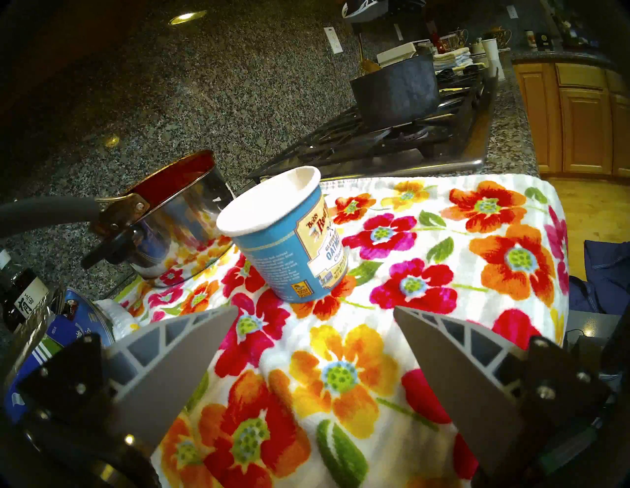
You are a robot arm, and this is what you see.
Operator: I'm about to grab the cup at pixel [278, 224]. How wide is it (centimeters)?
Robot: Just about 6.8 centimeters.
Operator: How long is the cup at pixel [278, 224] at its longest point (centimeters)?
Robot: Around 11.1 centimeters long.
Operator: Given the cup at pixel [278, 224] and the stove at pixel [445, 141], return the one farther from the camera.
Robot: Probably the stove.
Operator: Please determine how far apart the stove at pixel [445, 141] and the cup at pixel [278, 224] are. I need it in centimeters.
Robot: Roughly 25.1 centimeters in a straight line.
